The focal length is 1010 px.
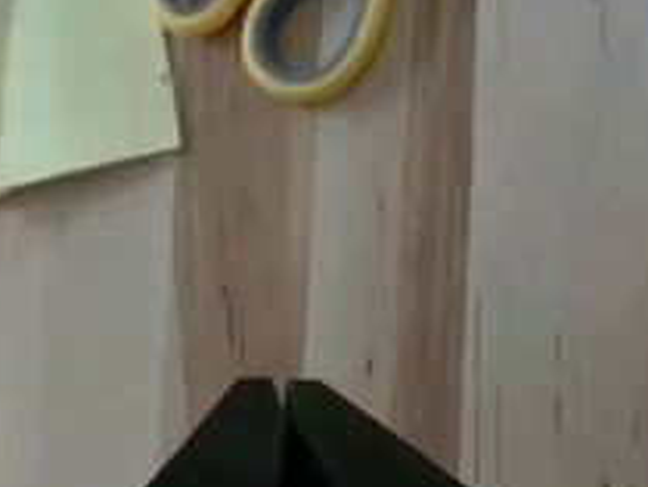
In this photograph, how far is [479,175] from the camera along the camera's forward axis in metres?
0.27

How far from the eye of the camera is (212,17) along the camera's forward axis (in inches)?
11.48

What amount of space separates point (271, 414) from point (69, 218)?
0.754 ft

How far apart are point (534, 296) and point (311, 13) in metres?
0.10

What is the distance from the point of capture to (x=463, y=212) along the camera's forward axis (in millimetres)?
273

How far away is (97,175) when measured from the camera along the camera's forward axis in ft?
1.01

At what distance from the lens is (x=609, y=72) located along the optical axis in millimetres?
266

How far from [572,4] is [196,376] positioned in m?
0.14

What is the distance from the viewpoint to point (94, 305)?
30.4cm

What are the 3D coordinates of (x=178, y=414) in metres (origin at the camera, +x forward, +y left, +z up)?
(0.292, 0.043, -0.050)

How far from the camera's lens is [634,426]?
0.26 metres

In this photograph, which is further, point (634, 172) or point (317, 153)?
point (317, 153)

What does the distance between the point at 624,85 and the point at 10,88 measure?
18.2cm

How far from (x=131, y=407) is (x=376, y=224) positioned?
0.09m

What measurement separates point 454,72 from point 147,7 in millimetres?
97

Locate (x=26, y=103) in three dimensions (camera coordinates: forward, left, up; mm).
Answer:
(310, 95, 44)

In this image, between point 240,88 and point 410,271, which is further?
point 240,88

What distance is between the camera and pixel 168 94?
301mm

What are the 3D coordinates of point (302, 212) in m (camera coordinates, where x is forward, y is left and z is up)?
(0.287, 0.007, 0.009)

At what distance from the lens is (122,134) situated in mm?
302
